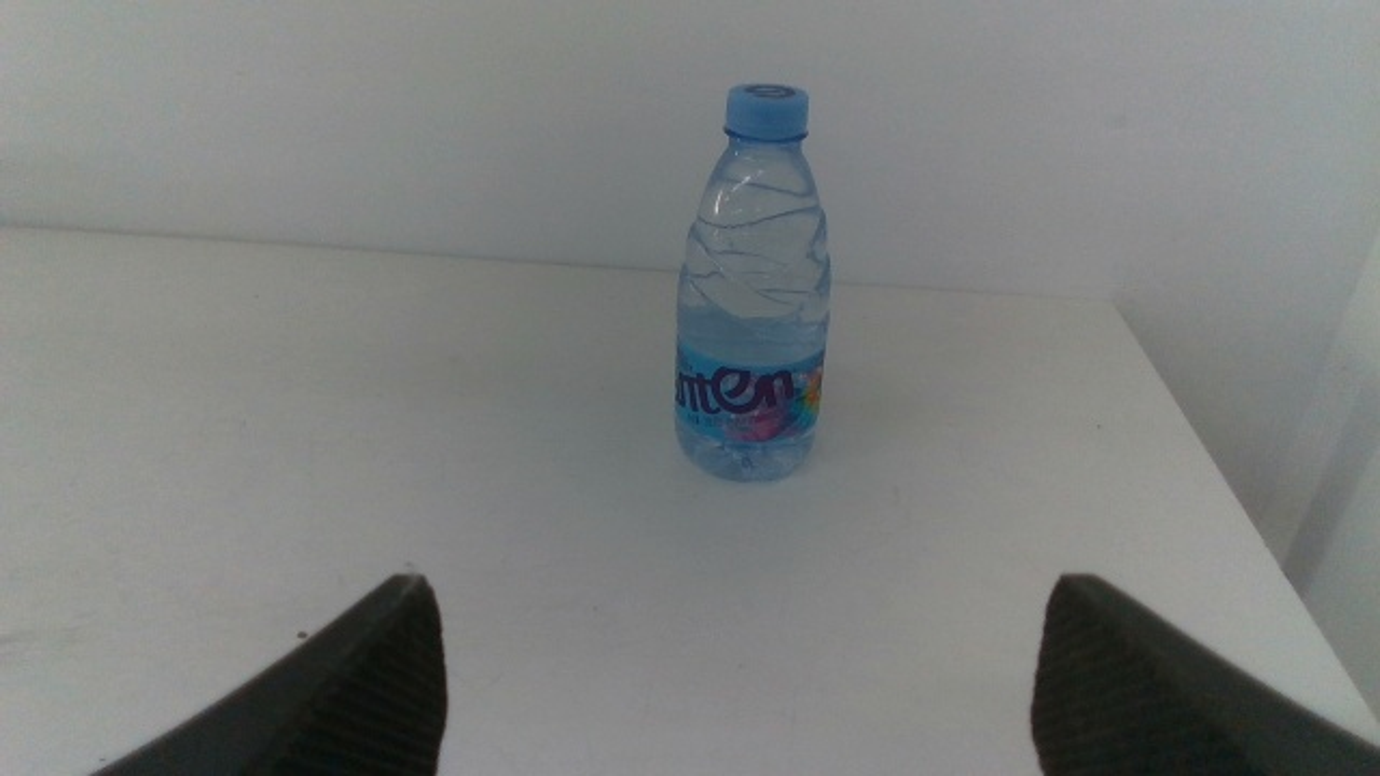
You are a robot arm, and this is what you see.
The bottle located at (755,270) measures 6.2 centimetres across.
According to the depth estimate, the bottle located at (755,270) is 39.0 centimetres from the camera.
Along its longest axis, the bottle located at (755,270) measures 16.7 centimetres.
